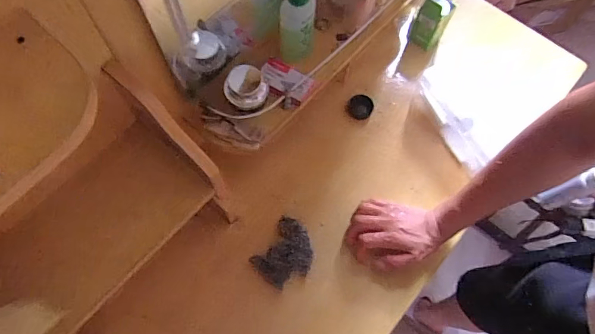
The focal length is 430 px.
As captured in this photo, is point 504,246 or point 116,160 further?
point 504,246

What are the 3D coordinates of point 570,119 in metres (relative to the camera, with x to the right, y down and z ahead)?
(0.265, -0.046, 0.414)

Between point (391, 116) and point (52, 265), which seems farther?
point (391, 116)

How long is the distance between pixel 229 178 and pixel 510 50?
522 millimetres

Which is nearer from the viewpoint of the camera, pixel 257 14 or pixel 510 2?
pixel 257 14

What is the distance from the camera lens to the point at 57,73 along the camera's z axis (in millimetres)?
271

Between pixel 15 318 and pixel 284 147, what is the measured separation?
1.287 ft

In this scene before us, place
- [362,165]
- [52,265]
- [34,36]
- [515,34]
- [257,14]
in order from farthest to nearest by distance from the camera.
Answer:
[515,34] → [362,165] → [257,14] → [52,265] → [34,36]

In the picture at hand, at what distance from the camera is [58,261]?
40.0 centimetres

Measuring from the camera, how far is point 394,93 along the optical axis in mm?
680

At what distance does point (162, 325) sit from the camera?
21.52 inches

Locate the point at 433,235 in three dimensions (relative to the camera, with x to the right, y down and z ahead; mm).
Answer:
(176, 88, 553)

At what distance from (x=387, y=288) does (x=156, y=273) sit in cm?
30.5

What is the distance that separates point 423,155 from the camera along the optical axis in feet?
2.11

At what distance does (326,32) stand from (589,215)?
81.7cm

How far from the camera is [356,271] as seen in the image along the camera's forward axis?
1.869ft

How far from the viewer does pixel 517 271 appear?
65.9 cm

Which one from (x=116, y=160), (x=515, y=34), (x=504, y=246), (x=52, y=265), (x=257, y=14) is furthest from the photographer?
(x=504, y=246)

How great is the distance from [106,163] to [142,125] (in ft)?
0.18

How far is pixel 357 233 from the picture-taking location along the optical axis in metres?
0.56

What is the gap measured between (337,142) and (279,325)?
273mm

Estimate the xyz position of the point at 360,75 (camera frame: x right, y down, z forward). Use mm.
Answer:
(100, -145, 678)

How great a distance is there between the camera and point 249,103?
517 mm
